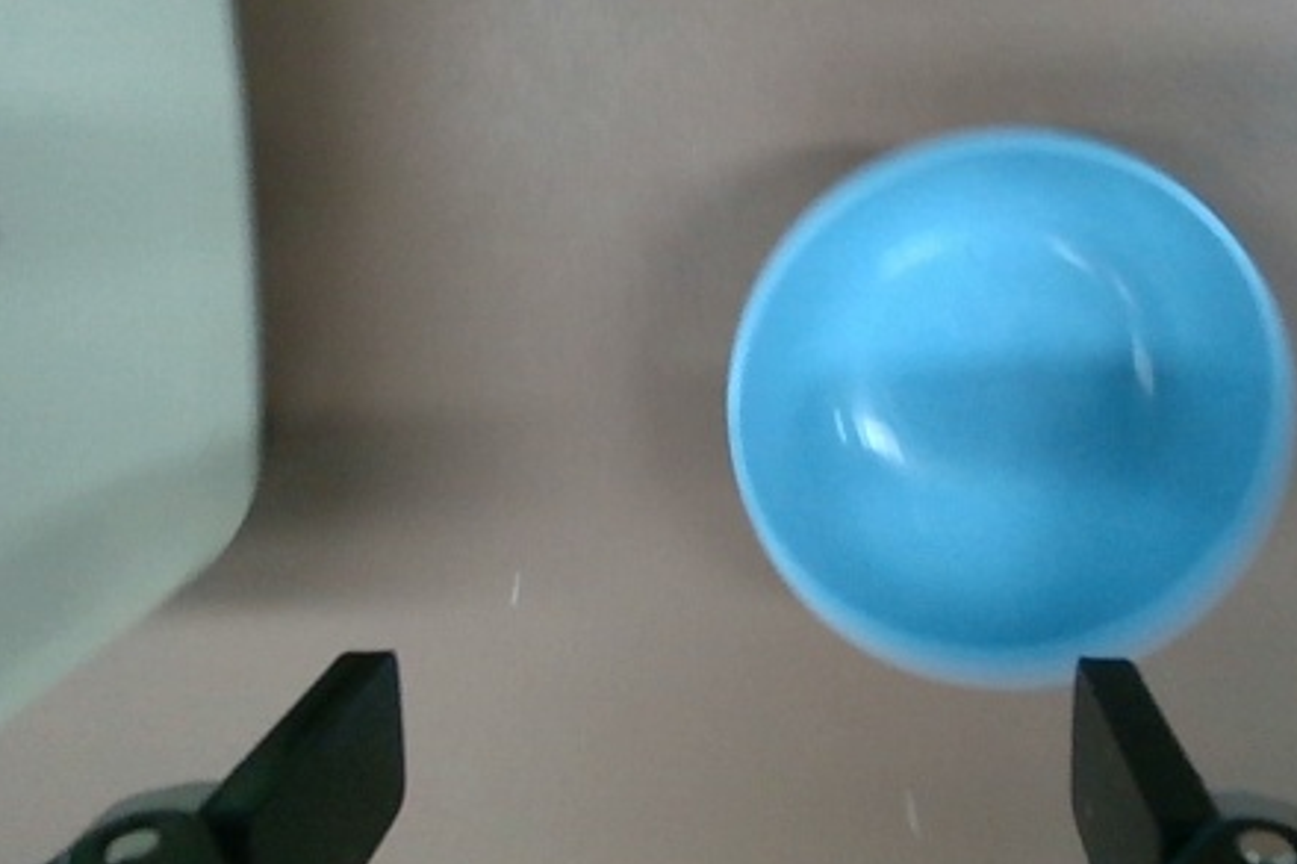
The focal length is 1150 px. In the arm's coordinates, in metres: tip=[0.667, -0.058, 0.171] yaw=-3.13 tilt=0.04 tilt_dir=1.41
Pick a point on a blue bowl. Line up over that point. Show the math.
Blue bowl: pixel (1009, 405)
Where the gripper would land: (770, 478)
Gap right in the image ≈ 0.064 m
Gap up in the image ≈ 0.011 m
Image right, in the arm's axes = (cos(yaw), sin(yaw)) = (cos(-3.13), sin(-3.13)) = (-1.000, -0.012)
Image up, in the arm's axes = (-sin(yaw), cos(yaw)) = (0.012, -1.000)
Move = gap right · image right + gap up · image up = 0.064 · (-1.000, -0.012) + 0.011 · (0.012, -1.000) = (-0.064, -0.012) m
New position = tip + move = (0.667, -0.058) + (-0.064, -0.012) = (0.603, -0.070) m
Distance to move = √((-0.064)² + (-0.012)²) = 0.065 m
Already lined up (within 0.02 m)? 0.065 ≥ 0.02, so no
